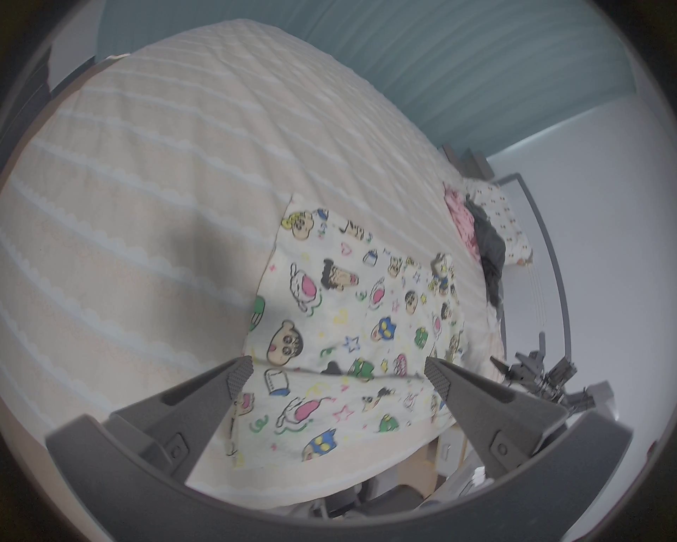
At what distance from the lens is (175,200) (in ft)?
0.514

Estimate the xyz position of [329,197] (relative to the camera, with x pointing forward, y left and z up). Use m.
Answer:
(0.292, 0.014, 0.123)

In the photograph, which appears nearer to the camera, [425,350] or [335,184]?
[335,184]

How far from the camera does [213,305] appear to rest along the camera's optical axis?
16.3 centimetres

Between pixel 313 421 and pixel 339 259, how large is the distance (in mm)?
212

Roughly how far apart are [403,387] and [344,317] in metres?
0.161

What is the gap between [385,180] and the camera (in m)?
0.421

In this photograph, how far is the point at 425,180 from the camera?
24.07 inches

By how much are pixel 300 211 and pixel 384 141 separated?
46.1 centimetres

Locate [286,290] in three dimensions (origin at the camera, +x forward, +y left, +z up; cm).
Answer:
(20.9, 6.0, -2.3)

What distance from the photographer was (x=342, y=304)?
0.828 ft

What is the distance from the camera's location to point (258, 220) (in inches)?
8.37

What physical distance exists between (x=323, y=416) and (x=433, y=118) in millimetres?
1689

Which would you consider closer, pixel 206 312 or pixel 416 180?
pixel 206 312

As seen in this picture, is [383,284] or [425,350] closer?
[383,284]

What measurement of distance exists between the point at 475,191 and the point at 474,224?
548 millimetres

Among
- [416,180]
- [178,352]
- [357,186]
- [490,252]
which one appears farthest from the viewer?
[490,252]

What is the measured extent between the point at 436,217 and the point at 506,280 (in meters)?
0.931

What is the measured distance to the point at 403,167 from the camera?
1.699 ft

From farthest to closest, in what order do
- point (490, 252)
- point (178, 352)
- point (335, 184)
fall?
point (490, 252) → point (335, 184) → point (178, 352)

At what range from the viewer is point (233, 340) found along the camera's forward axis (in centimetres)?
16.7

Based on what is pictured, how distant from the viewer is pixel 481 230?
0.678m

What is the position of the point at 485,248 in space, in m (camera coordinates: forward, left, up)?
(0.669, -0.651, 0.102)
